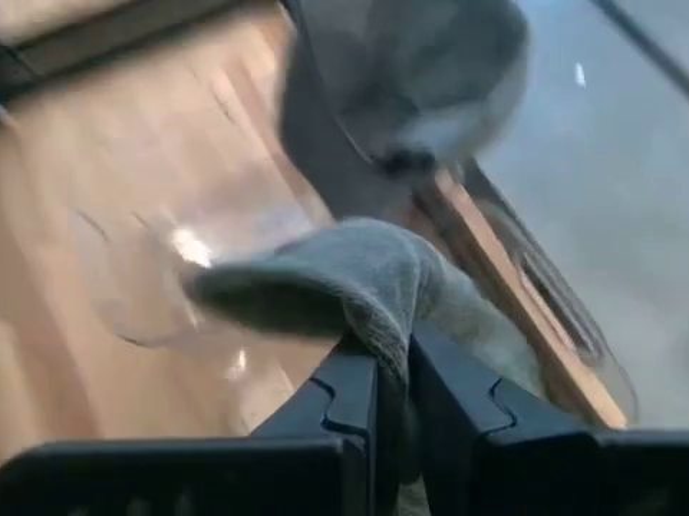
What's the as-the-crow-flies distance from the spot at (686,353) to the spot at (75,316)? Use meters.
1.415
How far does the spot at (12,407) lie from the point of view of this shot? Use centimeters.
37.3
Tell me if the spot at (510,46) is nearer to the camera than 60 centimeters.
yes
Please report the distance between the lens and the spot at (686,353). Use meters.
1.210
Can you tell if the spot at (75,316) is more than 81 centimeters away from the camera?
no
